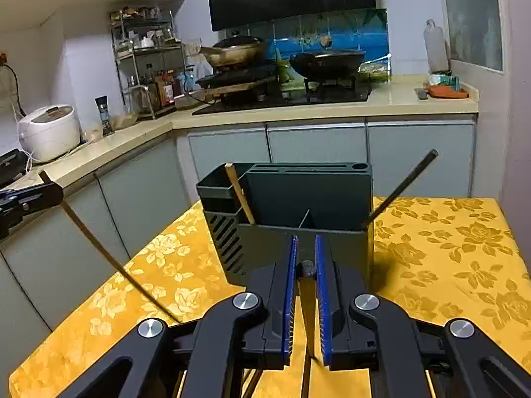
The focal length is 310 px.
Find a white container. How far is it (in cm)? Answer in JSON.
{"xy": [433, 34], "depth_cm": 120.7}
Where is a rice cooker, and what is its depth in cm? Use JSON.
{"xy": [49, 133], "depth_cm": 84.9}
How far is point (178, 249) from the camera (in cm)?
51.2
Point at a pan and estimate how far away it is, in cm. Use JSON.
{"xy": [329, 64], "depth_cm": 110.9}
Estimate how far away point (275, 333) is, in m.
0.07
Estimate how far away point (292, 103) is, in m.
1.13
